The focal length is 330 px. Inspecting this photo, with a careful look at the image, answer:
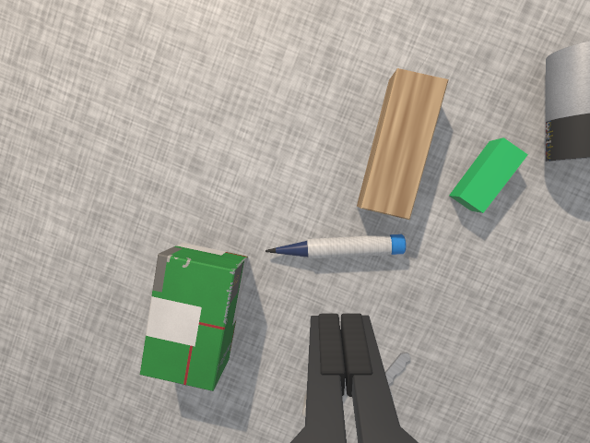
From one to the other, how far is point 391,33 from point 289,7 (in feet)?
0.22

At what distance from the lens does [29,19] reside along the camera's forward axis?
0.731 feet

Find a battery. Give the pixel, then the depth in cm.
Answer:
(568, 103), 18.5 cm

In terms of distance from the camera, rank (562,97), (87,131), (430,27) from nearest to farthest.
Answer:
(562,97) < (430,27) < (87,131)

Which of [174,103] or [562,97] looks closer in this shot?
[562,97]

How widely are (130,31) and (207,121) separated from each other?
7.7cm

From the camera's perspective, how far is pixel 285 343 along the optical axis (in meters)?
0.24

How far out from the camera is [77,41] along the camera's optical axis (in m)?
0.22

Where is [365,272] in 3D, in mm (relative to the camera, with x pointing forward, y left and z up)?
(228, -48, -35)

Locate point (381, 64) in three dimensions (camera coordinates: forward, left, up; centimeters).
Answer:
(21.3, -5.5, 10.0)

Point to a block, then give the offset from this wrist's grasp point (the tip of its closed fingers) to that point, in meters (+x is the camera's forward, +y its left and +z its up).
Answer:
(402, 143), offset (0.064, -0.045, 0.086)

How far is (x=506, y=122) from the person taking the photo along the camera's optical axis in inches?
8.34

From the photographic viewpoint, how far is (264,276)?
233 mm

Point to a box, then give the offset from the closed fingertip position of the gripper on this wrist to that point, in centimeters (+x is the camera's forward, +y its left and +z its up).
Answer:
(193, 315), offset (6.7, 7.8, -1.5)

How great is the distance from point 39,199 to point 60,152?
3.7 centimetres

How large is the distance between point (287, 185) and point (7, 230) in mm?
204

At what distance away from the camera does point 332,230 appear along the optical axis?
226mm

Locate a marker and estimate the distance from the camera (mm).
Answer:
(345,246), 214 mm

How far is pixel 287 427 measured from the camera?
24.4 cm

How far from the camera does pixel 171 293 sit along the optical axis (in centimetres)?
19.7
